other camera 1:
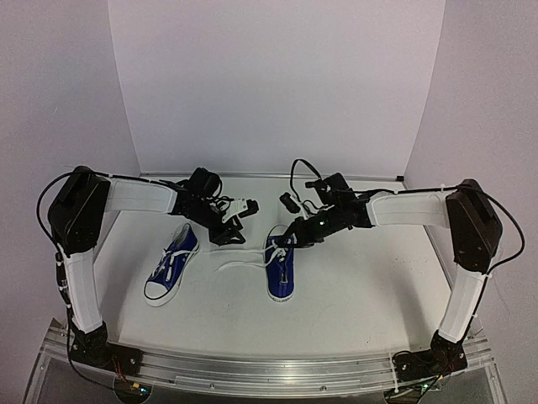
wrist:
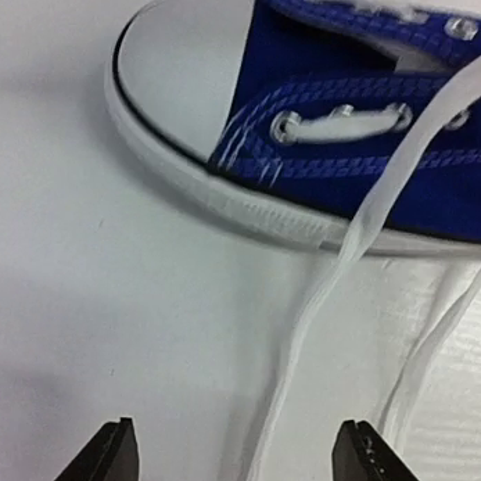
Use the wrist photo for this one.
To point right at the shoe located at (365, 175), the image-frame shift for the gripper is up.
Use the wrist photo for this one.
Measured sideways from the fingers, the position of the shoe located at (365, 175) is 1.5 inches to the right.
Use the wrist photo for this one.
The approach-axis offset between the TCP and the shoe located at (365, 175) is 2.8 inches.
